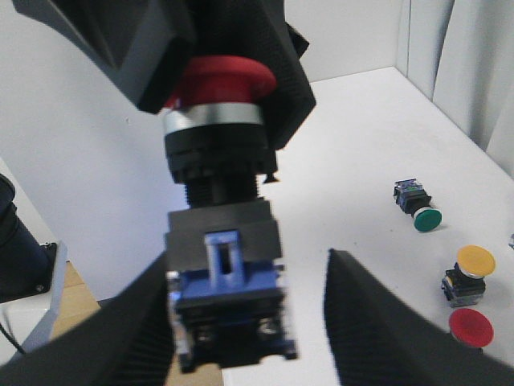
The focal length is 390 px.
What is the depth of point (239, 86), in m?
0.099
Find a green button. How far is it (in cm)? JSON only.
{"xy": [429, 219], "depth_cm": 55.1}
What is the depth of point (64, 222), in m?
0.987
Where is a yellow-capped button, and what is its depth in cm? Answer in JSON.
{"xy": [475, 259], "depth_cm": 44.2}
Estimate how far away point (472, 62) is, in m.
0.635
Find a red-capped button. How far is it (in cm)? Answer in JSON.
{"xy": [470, 326], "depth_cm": 39.1}
